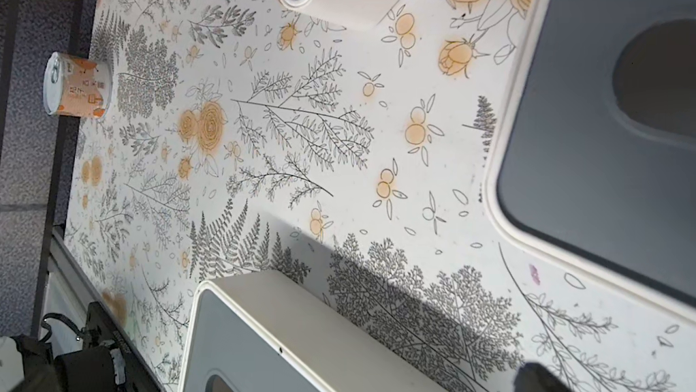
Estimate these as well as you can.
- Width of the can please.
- Around 8.7 centimeters
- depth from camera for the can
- Around 57.4 centimeters
